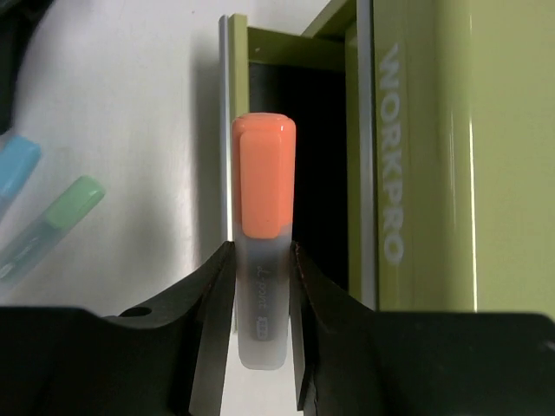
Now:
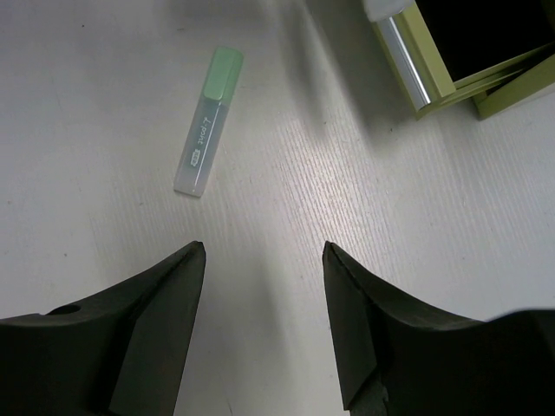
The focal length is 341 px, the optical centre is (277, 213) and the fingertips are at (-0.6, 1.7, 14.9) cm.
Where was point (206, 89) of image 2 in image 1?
[50, 213]
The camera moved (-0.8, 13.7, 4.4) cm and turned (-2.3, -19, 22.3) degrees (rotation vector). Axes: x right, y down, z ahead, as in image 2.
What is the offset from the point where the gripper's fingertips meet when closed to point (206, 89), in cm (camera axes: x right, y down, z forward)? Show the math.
Same point in image 1: (50, 213)
Lens distortion: small
With the camera's turn undone = (50, 213) rotated by (2.3, 19, -22.3) degrees = (197, 255)
Shift in y = 255 - 89 = 166 px
Pixels from centre = 255 - 213 = 42 px
Depth = (focal length * move down - pixels from centre * move ahead) / shift = (341 * 13.7 - 42 * 4.4) / 166 = (4671.7 - 184.8) / 166 = 4486.9 / 166 = 27.0 cm
Right of the camera = (x - centre x) * depth / focal length = (206 - 277) * 27.0 / 341 = -5.6 cm
Down from the camera = (y - centre y) * depth / focal length = (89 - 213) * 27.0 / 341 = -9.8 cm
Offset = (right, down, depth) - fingertips = (-5.6, -9.8, 27.0) - (-0.6, 1.7, 14.9) = (-5.0, -11.5, 12.1) cm
Between the fingers? no
